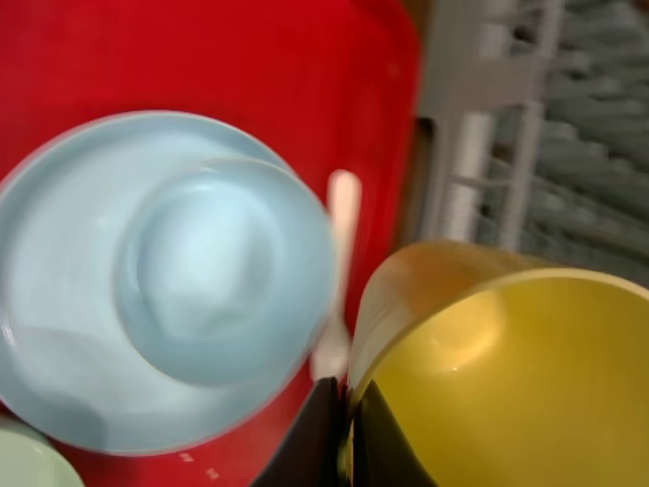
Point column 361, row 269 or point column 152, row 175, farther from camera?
Point column 361, row 269, I'd say.
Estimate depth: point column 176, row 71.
It's 24.3 cm away.
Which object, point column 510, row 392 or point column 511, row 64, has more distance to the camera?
Farther: point column 511, row 64
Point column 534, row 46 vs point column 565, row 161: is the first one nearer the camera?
Yes
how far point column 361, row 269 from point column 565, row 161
Roughly 22.0 cm.
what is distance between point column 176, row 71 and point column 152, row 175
5.8 cm or so.
